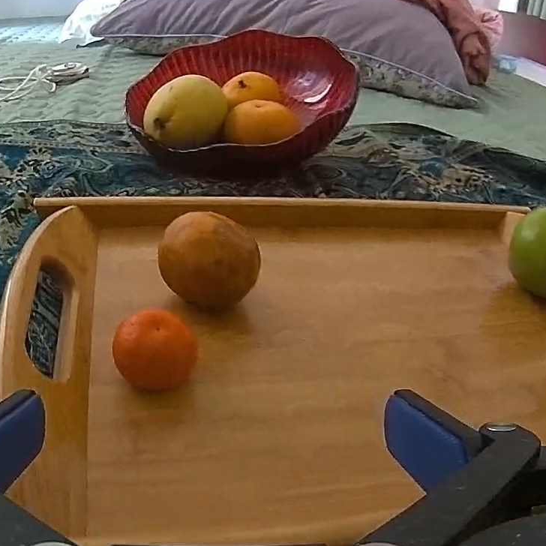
The width of the tangerine at (156, 349) is 3.6 cm.
Weighing the tray against the tangerine at (156, 349) for camera distance, the nearer is the tangerine.
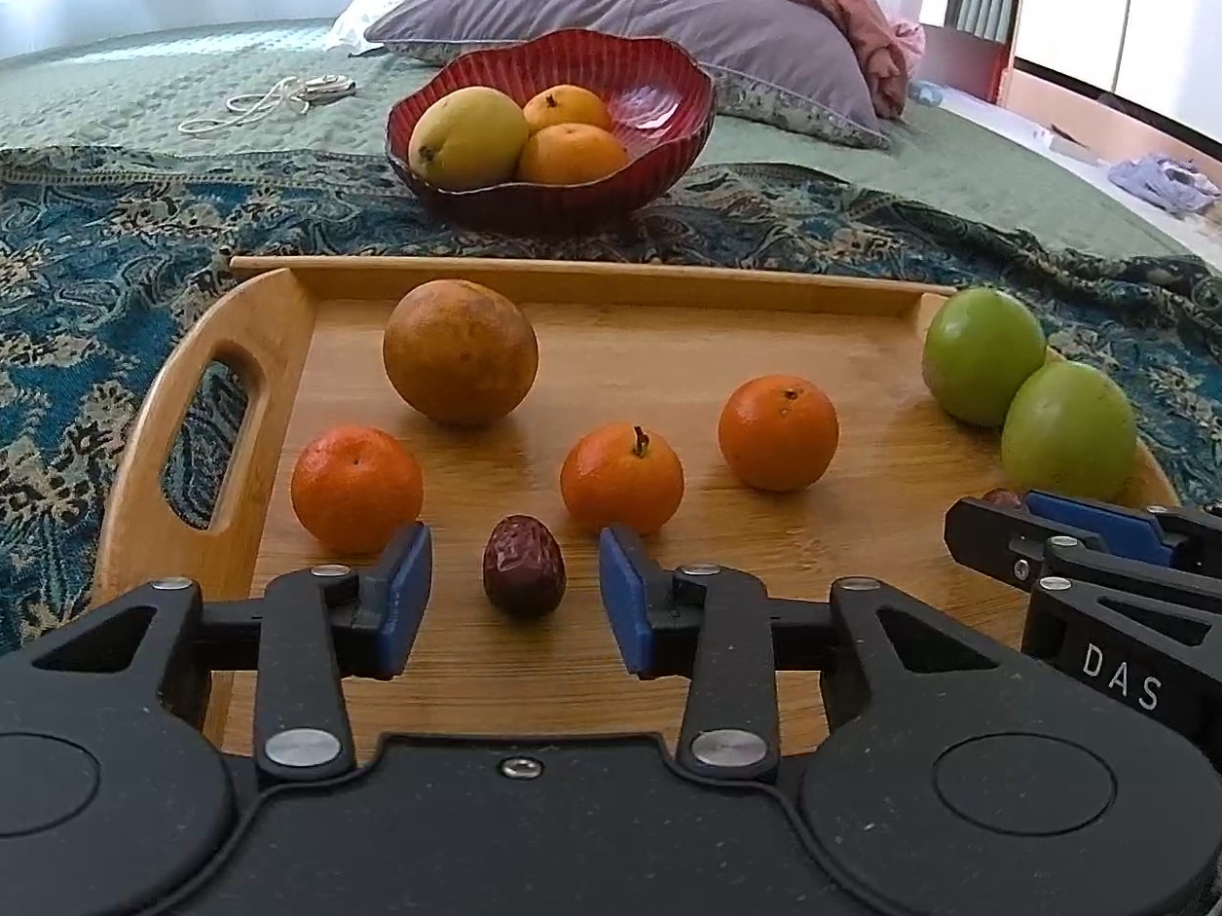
The width of the dried red date at (521, 567) is 2.0 cm.
Weighing the dried red date at (521, 567) against the red ribbed bowl for camera distance, the nearer is the dried red date.
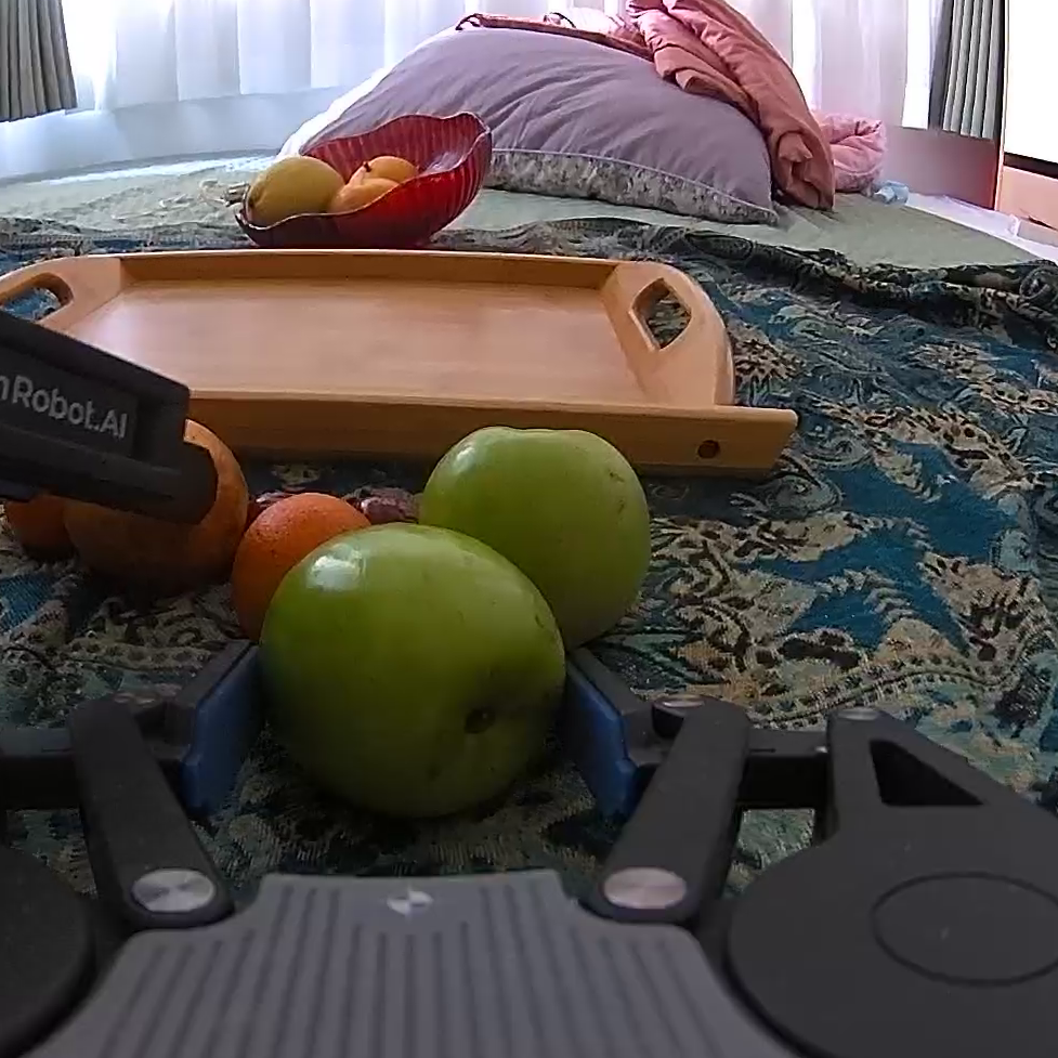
The width of the green apple at (413, 665) is 4.7 cm.
Weighing the green apple at (413, 665) against the red ribbed bowl for camera distance, the nearer is the green apple.
